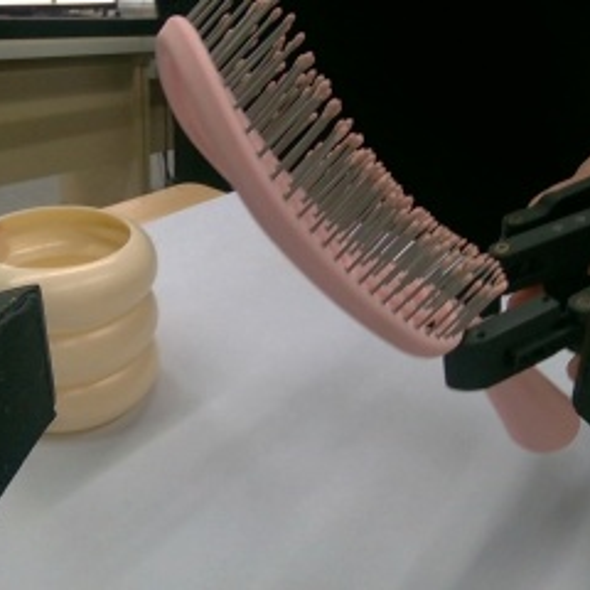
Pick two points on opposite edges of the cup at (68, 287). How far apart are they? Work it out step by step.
Physical span ≈ 12.9 cm
Edges: (17, 211), (142, 397)
Span in the image = √((142 - 17)² + (397 - 211)²) = 224 px
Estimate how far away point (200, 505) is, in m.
0.26
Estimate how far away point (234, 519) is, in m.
0.26
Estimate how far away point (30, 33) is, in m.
1.39
